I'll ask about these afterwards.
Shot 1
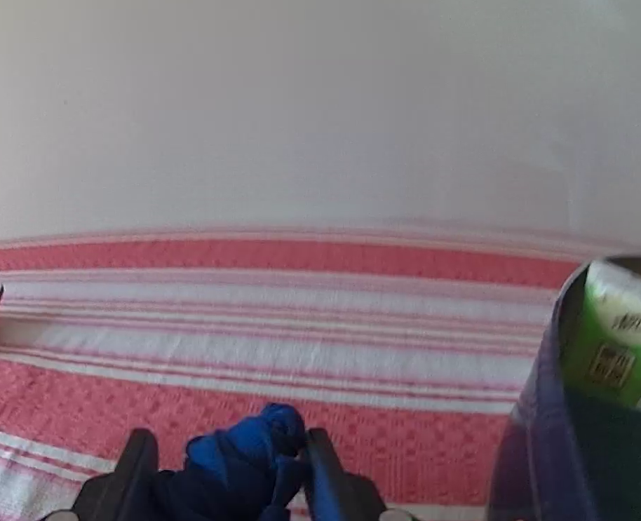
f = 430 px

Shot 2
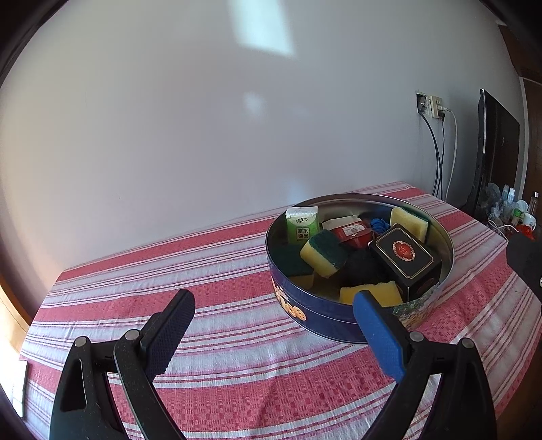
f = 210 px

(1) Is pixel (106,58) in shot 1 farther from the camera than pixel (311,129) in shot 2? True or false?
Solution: False
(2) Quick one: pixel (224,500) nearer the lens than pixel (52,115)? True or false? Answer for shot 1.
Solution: True
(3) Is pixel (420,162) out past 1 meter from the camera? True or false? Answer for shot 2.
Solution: False
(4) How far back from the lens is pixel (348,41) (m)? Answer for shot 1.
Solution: About 0.321 meters
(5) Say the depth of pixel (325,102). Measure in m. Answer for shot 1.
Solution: About 0.348 meters
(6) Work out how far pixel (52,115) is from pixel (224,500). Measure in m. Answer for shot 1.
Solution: About 0.400 meters
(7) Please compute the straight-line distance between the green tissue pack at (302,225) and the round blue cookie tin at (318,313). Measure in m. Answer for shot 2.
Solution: About 0.149 meters
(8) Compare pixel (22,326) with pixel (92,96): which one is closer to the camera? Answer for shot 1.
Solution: Pixel (22,326)
